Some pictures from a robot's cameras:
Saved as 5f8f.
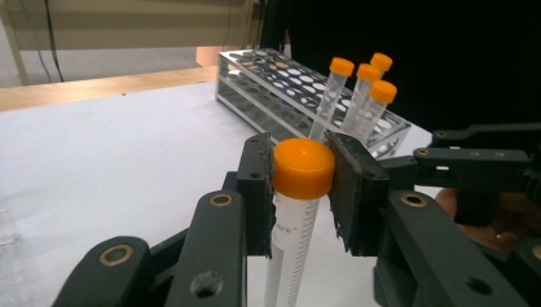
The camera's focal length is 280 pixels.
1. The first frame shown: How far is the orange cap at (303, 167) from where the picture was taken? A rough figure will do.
8 cm.
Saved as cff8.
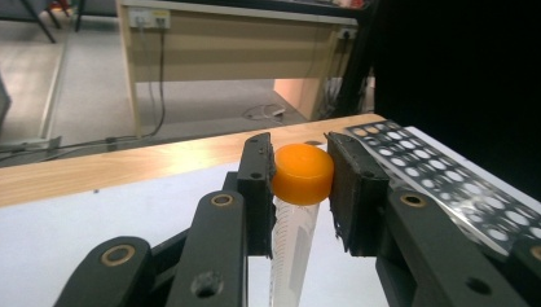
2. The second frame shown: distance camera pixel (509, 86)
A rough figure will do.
92 cm.
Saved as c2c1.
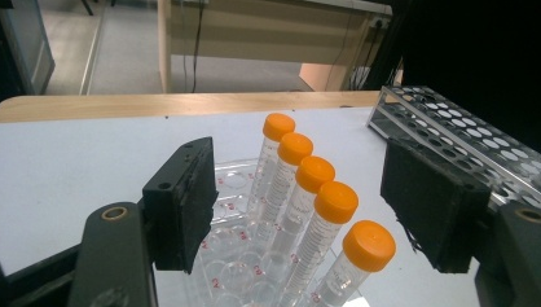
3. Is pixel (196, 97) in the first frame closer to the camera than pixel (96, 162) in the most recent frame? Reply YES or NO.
NO.
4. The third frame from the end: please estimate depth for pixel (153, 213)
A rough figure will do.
24 cm.
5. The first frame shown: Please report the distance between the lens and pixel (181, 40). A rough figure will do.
155 cm.
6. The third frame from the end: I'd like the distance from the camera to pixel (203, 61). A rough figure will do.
222 cm.
